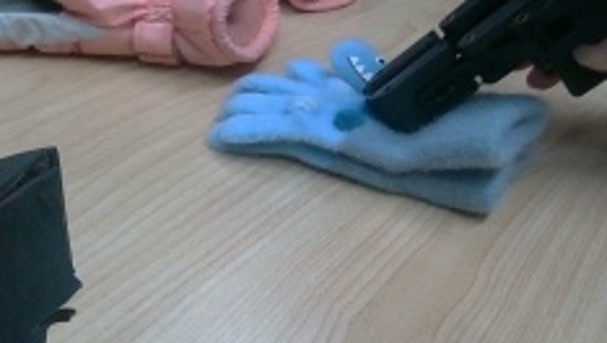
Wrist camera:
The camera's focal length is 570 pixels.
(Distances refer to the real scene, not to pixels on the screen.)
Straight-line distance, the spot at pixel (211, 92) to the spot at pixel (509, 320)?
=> 183 mm
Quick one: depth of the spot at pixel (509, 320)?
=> 176 mm
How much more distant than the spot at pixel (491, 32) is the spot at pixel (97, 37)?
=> 93 mm
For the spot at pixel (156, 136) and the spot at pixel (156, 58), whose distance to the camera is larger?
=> The spot at pixel (156, 58)
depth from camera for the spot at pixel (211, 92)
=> 292 mm
